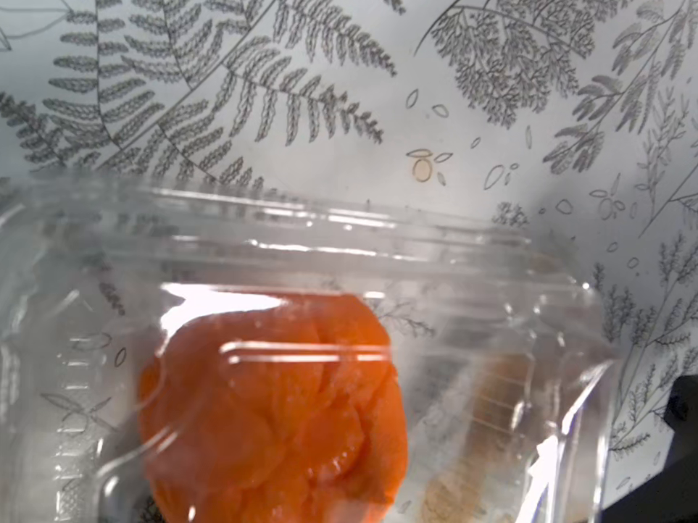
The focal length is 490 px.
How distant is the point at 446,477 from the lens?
0.191m

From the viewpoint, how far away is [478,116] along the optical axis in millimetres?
187

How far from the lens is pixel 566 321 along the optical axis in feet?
0.722

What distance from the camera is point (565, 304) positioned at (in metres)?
0.220

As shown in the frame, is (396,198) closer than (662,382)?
Yes

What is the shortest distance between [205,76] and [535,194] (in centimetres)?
13.1

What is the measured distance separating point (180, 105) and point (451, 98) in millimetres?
94

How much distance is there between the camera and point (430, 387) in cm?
18.2

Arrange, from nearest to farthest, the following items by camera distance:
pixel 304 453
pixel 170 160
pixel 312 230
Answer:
pixel 304 453 → pixel 170 160 → pixel 312 230

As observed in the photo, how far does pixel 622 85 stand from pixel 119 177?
200mm

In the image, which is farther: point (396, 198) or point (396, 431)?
point (396, 198)

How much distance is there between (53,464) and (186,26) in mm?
112

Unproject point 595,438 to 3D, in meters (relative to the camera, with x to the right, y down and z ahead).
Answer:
(0.099, 0.071, 0.236)

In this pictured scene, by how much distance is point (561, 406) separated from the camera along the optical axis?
22.2 cm

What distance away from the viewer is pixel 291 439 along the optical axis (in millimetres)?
100

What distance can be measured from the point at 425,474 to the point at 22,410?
13.8cm

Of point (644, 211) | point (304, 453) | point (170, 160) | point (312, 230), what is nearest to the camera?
point (304, 453)

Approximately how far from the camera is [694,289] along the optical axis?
10.60 inches

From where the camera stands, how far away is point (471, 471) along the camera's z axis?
197 mm

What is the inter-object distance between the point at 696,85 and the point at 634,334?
0.102 metres

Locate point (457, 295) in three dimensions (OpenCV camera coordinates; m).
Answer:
(0.035, 0.012, 0.186)

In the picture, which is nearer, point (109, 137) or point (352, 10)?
point (109, 137)

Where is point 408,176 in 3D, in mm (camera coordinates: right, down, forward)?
(17, -26, 171)
